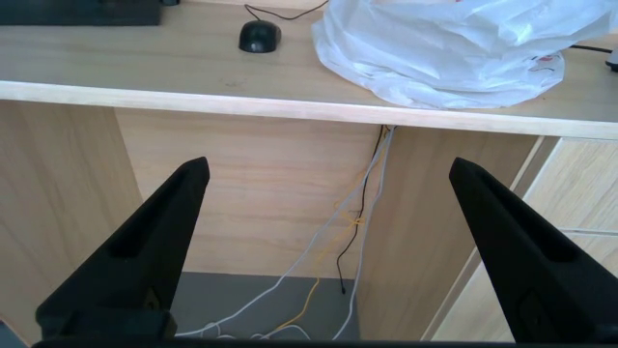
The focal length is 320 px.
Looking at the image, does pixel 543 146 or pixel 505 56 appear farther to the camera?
pixel 543 146

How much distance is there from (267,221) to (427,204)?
597mm

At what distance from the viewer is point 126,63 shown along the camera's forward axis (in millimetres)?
339

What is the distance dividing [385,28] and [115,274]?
0.969 ft

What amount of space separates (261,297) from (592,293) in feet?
3.90

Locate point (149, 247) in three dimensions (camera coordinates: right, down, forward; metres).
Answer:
(-0.041, 0.018, 0.082)

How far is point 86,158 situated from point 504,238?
2.860 feet

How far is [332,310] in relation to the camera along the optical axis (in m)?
1.14

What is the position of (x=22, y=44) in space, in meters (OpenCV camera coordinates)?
(-0.339, -0.165, 0.371)

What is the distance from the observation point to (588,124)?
0.27 meters

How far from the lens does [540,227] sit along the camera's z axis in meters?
0.09

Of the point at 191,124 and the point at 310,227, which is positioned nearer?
the point at 191,124

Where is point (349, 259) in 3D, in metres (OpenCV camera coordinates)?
(0.159, 0.286, 1.143)

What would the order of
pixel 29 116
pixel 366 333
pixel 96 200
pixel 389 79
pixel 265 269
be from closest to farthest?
pixel 389 79 → pixel 29 116 → pixel 96 200 → pixel 366 333 → pixel 265 269

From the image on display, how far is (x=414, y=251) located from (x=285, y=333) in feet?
2.12

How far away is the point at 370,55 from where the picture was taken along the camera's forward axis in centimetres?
31.5

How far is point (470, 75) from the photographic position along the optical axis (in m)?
0.28

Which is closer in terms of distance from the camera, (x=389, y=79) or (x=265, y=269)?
(x=389, y=79)

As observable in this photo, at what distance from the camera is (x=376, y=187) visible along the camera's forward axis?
3.043 feet

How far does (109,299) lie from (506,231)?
10.7 cm

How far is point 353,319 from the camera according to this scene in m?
1.12

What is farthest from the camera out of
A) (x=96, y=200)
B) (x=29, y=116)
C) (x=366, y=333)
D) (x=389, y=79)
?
(x=366, y=333)

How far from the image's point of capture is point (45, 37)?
0.41 meters
